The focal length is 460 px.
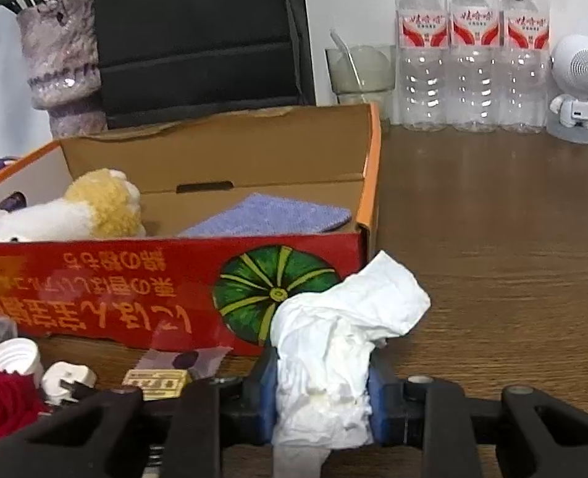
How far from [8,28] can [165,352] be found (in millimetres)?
751

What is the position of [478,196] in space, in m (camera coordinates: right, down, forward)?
(0.155, -0.036, 0.366)

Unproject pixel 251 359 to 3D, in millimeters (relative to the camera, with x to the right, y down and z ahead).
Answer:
(-21, 60, 223)

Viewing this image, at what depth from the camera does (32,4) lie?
497mm

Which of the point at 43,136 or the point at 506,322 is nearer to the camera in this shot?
the point at 506,322

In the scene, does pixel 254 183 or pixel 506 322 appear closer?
pixel 506 322

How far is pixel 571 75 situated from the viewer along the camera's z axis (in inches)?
17.77

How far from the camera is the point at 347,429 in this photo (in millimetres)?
111

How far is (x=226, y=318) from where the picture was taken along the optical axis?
0.213 m

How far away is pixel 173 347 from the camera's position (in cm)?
23.1

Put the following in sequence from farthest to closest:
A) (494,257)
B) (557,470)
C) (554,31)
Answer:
(554,31) > (494,257) > (557,470)

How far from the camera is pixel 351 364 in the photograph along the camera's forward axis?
125 millimetres

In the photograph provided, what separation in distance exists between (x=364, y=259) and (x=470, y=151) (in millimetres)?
339

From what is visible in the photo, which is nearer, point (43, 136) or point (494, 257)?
point (494, 257)

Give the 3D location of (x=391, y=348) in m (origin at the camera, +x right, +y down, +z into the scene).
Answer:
(0.048, 0.054, 0.221)

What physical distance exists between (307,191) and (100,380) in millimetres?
242

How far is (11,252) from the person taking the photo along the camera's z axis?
21.8 cm

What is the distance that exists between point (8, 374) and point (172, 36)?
1.419 feet

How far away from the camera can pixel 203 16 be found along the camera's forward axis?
47.4 cm

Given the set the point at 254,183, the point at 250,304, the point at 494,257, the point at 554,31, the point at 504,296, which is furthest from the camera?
the point at 554,31

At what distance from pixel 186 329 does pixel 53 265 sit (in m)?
0.078

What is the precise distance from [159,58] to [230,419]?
20.06 inches

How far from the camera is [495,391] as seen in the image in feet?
0.604
